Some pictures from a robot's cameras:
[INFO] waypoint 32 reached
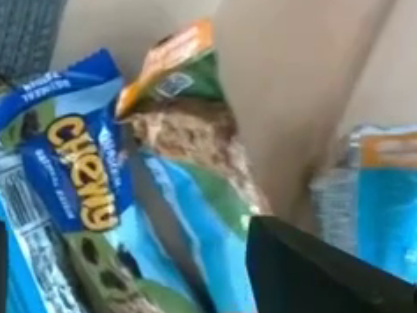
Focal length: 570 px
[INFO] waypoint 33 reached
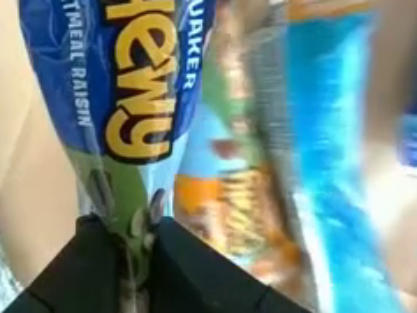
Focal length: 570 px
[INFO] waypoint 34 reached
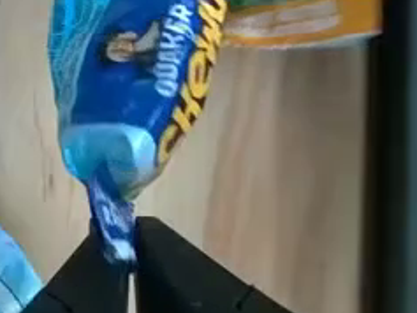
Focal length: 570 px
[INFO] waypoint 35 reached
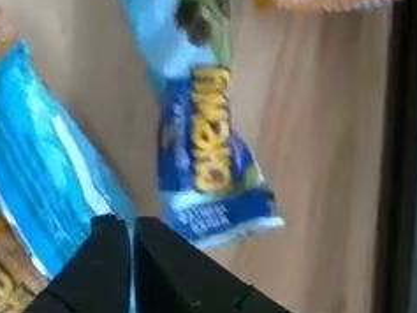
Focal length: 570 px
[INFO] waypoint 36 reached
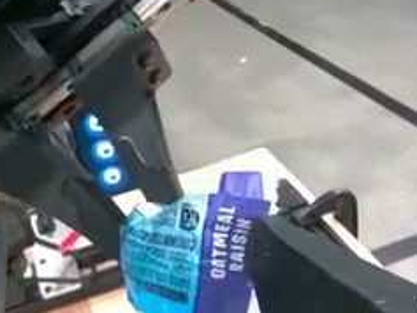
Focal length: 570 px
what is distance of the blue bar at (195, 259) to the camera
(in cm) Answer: approximately 12.1 cm
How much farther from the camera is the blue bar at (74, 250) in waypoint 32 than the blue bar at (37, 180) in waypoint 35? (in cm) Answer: 2.3 cm
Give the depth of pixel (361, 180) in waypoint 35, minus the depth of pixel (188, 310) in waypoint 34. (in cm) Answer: 11.4 cm
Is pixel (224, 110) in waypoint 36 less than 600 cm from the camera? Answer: yep
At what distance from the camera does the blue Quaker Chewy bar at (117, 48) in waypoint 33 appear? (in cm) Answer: approximately 8.2 cm
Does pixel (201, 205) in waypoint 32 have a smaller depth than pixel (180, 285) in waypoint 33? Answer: nope
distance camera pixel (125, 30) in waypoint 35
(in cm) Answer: approximately 16.9 cm
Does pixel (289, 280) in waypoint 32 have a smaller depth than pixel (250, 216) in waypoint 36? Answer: yep
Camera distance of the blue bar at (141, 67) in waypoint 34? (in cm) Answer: approximately 8.6 cm
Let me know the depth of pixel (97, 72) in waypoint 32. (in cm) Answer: approximately 15.9 cm
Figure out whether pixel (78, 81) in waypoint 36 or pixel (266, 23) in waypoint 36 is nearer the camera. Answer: pixel (78, 81) in waypoint 36
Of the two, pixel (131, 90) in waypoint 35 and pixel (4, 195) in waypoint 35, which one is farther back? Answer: pixel (131, 90) in waypoint 35
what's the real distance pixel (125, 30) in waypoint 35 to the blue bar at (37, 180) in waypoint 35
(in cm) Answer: approximately 5.4 cm
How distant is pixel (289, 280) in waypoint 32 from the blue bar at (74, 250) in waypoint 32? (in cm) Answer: approximately 8.8 cm
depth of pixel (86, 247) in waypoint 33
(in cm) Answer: approximately 8.8 cm
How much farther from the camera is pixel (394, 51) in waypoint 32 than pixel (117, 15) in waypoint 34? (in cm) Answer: 11.3 cm
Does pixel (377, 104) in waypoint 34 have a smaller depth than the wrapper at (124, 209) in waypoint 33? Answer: nope
